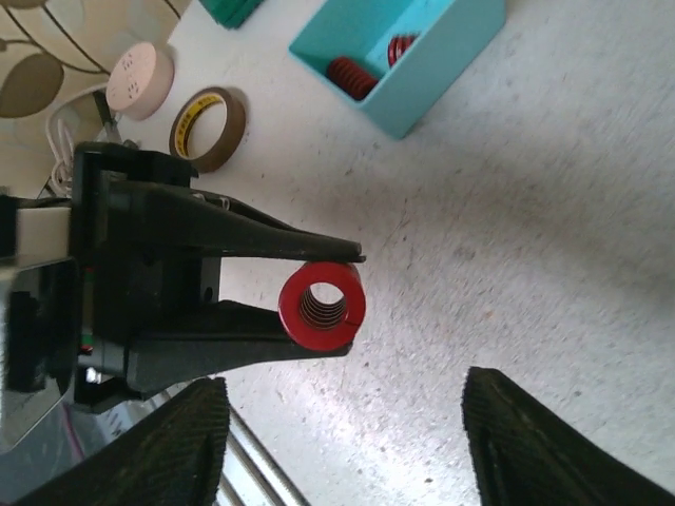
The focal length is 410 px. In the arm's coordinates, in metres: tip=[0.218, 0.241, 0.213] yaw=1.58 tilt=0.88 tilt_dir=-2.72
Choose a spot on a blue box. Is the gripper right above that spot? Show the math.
Blue box: at (354, 28)
Where the gripper would land: (480, 388)
Error right in the image ≈ -0.068 m
Error up in the image ≈ 0.301 m
Image right, in the arm's axes = (cos(yaw), sin(yaw)) = (cos(1.58), sin(1.58)) = (-0.009, 1.000)
Image up, in the arm's axes = (-sin(yaw), cos(yaw)) = (-1.000, -0.009)
Move = error right * image right + error up * image up = -0.068 * (-0.009, 1.000) + 0.301 * (-1.000, -0.009) = (-0.300, -0.071) m
Target = tip + move = (0.218, 0.241) + (-0.300, -0.071) = (-0.082, 0.170) m
Distance to move = sqrt((-0.300)^2 + (-0.071)^2) = 0.308 m
Lined up (within 0.02 m)? 0.308 >= 0.02, so no
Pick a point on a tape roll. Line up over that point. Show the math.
Tape roll: at (214, 158)
Where the gripper would land: (480, 388)
Error right in the image ≈ -0.248 m
Error up in the image ≈ 0.233 m
Image right, in the arm's axes = (cos(yaw), sin(yaw)) = (cos(1.58), sin(1.58)) = (-0.009, 1.000)
Image up, in the arm's axes = (-sin(yaw), cos(yaw)) = (-1.000, -0.009)
Move = error right * image right + error up * image up = -0.248 * (-0.009, 1.000) + 0.233 * (-1.000, -0.009) = (-0.231, -0.250) m
Target = tip + move = (0.218, 0.241) + (-0.231, -0.250) = (-0.013, -0.009) m
Distance to move = sqrt((-0.231)^2 + (-0.250)^2) = 0.340 m
Lined up before the move (within 0.02 m)? 0.340 >= 0.02, so no
